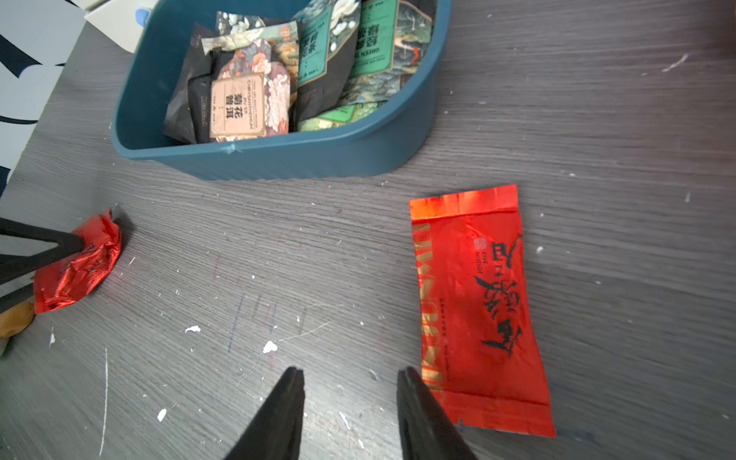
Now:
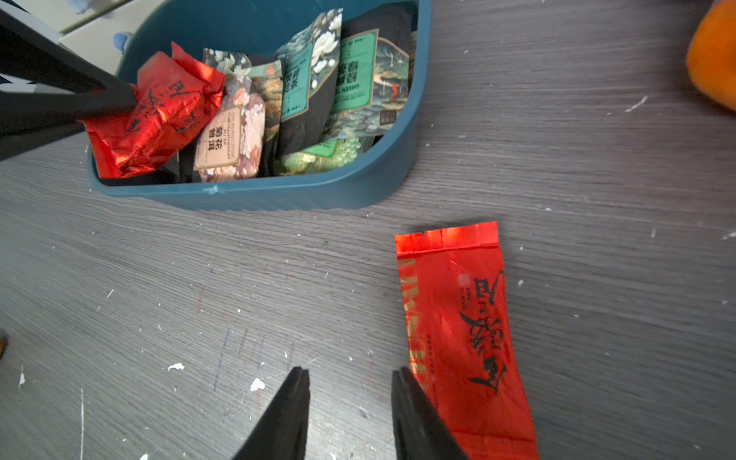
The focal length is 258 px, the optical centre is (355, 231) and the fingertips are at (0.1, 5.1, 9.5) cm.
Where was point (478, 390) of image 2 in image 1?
[492, 352]
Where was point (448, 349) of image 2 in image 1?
[461, 311]
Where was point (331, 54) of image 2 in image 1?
[351, 16]
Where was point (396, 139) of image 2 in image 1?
[410, 94]
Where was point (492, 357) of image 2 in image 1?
[507, 320]
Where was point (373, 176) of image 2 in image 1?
[387, 135]
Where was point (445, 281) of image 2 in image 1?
[461, 245]
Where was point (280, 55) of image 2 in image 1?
[297, 19]
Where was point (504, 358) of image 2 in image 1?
[520, 321]
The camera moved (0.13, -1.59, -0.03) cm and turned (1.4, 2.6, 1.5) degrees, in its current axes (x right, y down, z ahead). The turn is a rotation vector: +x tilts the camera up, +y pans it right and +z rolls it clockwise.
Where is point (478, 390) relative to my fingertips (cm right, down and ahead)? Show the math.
In image 1: (492, 352)
Lens distortion: small, but non-square pixels can throw off triangulation
Estimated depth ≈ 12.1 cm
Right of the camera ≈ 5.8 cm
Down from the camera ≈ 7.0 cm
Offset = (right, down, depth) − fingertips = (5.8, 7.0, 12.1) − (0.1, 5.1, 9.5) = (5.7, 1.9, 2.6) cm
Between the fingers? no
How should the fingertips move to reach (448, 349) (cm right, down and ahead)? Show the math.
In image 1: (461, 311)
Lens distortion: small, but non-square pixels can throw off triangulation
Estimated depth ≈ 13.1 cm
Right of the camera ≈ 4.7 cm
Down from the camera ≈ 5.6 cm
Offset = (right, down, depth) − fingertips = (4.7, 5.6, 13.1) − (0.1, 5.1, 9.5) = (4.6, 0.5, 3.6) cm
Between the fingers? no
